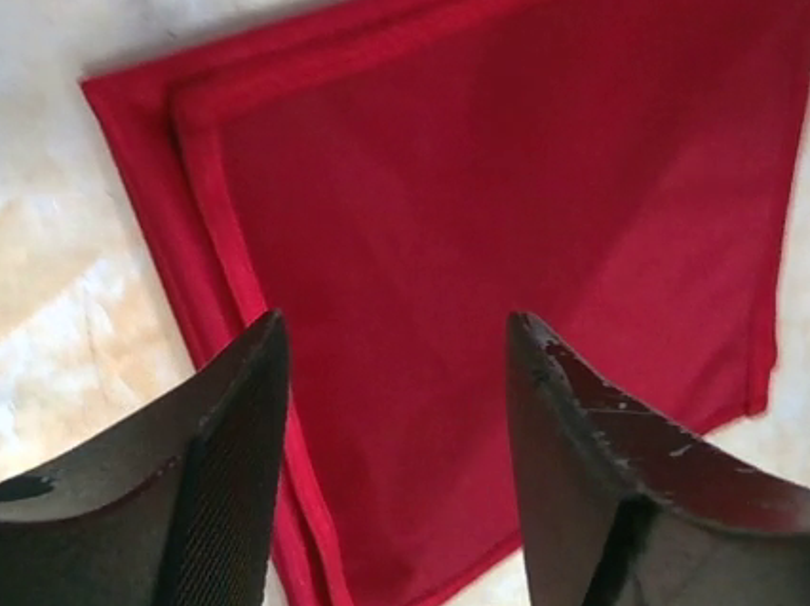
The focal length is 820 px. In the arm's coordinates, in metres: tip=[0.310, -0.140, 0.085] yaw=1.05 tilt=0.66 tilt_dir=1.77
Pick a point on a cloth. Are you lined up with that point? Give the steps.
Cloth: pixel (487, 143)
Going straight down, the gripper lands at: (260, 205)
Gap right in the picture ~ 0.067 m
Gap up in the picture ~ 0.004 m
Picture right, in the arm's axes = (cos(yaw), sin(yaw)) = (cos(1.05), sin(1.05)) = (0.498, 0.867)
Picture up, in the arm's axes = (-sin(yaw), cos(yaw)) = (-0.867, 0.498)
Move = gap right * picture right + gap up * picture up = 0.067 * (0.498, 0.867) + 0.004 * (-0.867, 0.498) = (0.030, 0.060) m
Goal = tip + move = (0.310, -0.140) + (0.030, 0.060) = (0.340, -0.080) m
Distance to move = sqrt(0.030**2 + 0.060**2) = 0.067 m
Lined up (within 0.02 m)? 0.067 >= 0.02, so no
